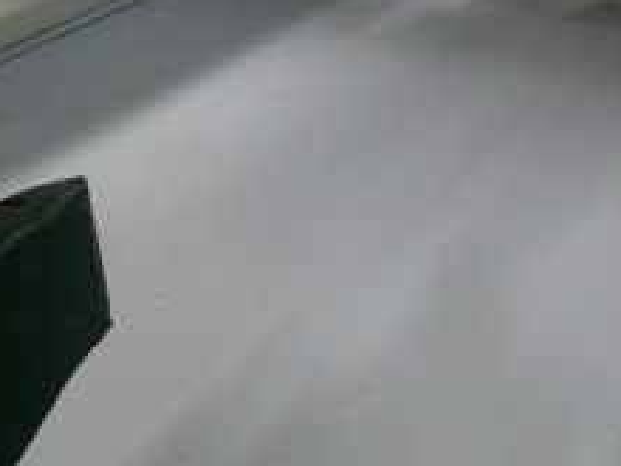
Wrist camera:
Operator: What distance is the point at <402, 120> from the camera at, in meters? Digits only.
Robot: 0.19
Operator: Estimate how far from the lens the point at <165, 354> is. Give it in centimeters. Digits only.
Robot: 14
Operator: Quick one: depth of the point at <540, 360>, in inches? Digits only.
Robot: 6
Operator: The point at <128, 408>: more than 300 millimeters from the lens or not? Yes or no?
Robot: no
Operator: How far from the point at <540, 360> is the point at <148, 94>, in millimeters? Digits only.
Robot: 135
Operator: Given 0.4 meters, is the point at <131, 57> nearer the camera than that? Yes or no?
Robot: yes
